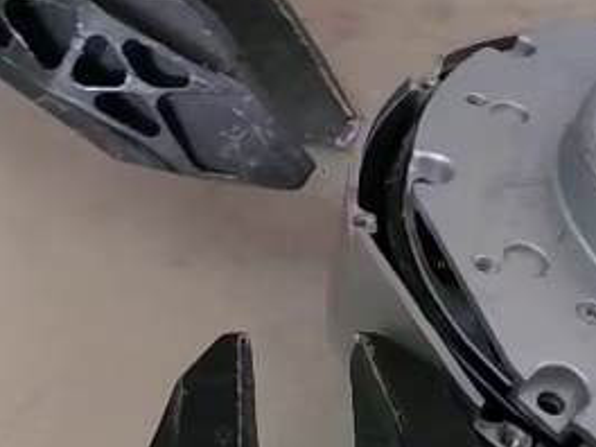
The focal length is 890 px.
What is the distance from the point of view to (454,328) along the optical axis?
0.09 metres

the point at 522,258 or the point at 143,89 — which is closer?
the point at 522,258

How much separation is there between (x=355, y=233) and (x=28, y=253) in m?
0.09

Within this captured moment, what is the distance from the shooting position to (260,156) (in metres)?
0.13

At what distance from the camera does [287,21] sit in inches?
6.64

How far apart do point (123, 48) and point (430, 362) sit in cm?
6.6

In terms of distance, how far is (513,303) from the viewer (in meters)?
0.09

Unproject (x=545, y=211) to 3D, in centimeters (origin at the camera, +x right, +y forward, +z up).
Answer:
(2.5, 9.5, 0.1)

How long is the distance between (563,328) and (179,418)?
3.6 cm

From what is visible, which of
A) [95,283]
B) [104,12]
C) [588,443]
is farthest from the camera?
[95,283]

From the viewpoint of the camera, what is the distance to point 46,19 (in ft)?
0.43

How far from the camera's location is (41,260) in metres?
0.17

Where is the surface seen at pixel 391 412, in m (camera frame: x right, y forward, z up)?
(0.008, 0.080, -0.017)

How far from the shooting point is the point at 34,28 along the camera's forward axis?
13.2 cm

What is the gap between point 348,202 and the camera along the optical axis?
10.4cm

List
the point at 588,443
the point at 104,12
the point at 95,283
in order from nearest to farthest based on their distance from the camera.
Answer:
the point at 588,443, the point at 104,12, the point at 95,283

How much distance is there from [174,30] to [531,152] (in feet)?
0.17

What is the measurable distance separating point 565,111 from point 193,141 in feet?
0.17

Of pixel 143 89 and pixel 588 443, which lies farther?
pixel 143 89

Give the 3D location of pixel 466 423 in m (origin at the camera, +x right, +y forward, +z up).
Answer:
(0.014, 0.079, -0.017)

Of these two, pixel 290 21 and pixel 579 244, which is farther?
pixel 290 21

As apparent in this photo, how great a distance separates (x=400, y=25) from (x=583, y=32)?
0.266ft

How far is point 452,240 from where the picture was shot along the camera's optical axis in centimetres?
9.3
